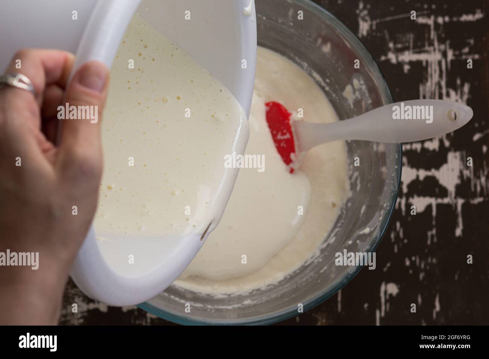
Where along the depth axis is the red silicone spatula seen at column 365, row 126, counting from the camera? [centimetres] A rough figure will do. Around 63 centimetres
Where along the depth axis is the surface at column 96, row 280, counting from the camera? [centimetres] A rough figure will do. Around 49 centimetres
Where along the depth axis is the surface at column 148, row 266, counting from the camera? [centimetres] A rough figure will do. Around 54 centimetres
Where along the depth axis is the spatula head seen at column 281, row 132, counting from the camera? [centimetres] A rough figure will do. Around 68 centimetres
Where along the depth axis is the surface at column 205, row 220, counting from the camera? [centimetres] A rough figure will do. Around 56 centimetres
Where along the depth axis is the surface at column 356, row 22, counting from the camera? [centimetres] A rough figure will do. Around 73 centimetres
